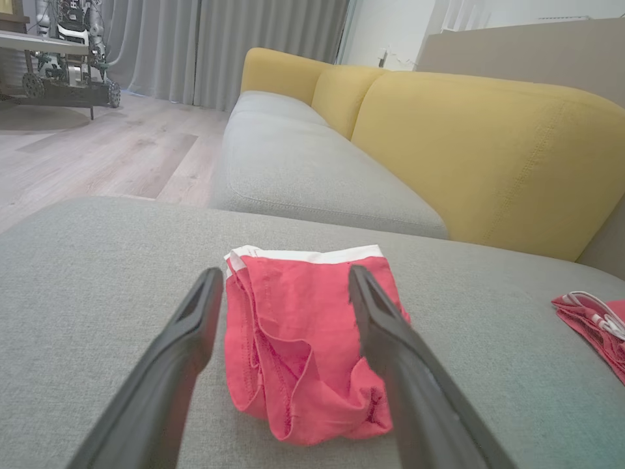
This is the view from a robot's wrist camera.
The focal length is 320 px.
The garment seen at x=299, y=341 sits 7.7 in from the camera.
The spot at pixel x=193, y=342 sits 2.9 in from the camera.
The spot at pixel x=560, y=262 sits 26.2 in from the camera.
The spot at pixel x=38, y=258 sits 11.4 in from the camera.
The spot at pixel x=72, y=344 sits 8.4 in from the camera.
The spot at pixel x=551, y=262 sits 24.9 in from the camera.
